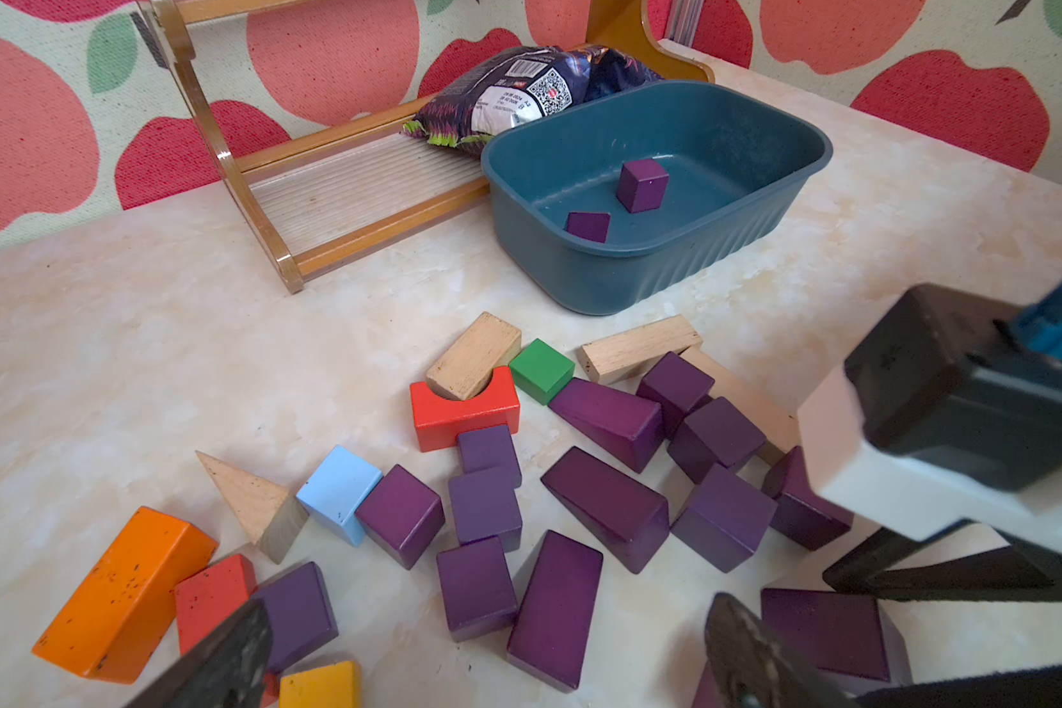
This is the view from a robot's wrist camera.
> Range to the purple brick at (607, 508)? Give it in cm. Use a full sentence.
The purple brick at (607, 508) lies at roughly 20.9 cm from the camera.
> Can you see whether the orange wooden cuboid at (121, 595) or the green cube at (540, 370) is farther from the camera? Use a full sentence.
Of the orange wooden cuboid at (121, 595) and the green cube at (540, 370), the more remote from the camera is the green cube.
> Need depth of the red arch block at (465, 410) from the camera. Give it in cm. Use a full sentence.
Along the camera's viewing axis, the red arch block at (465, 410) is 23.1 cm out.
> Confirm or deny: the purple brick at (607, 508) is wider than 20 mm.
Yes.
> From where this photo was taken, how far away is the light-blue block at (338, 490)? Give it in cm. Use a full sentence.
Relative to the camera, the light-blue block at (338, 490) sits at a depth of 20.4 cm.
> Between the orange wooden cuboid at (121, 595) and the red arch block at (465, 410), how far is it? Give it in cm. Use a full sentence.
Measured point to point, the red arch block at (465, 410) and the orange wooden cuboid at (121, 595) are 16.5 cm apart.
